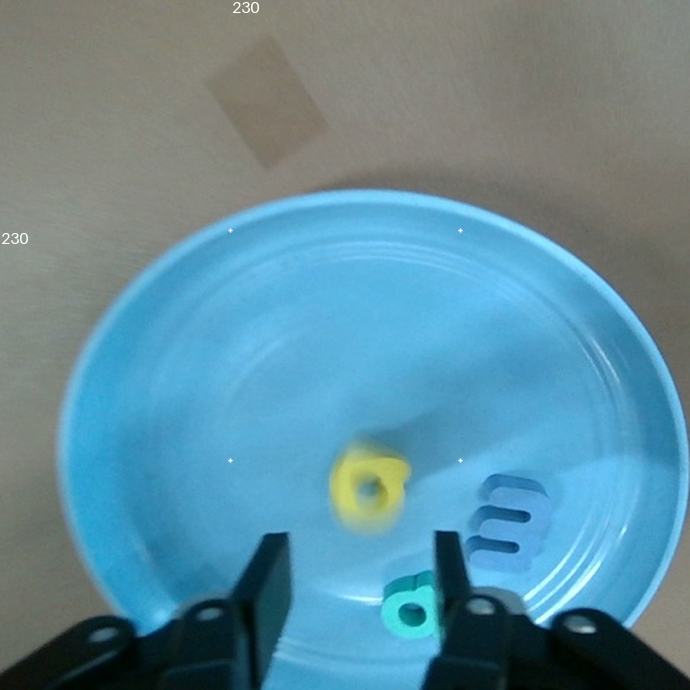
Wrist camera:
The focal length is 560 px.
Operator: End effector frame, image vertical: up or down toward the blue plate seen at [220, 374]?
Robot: up
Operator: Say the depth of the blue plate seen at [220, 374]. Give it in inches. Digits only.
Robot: 7.1
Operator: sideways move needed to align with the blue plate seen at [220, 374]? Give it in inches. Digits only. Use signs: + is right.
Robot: -1.8
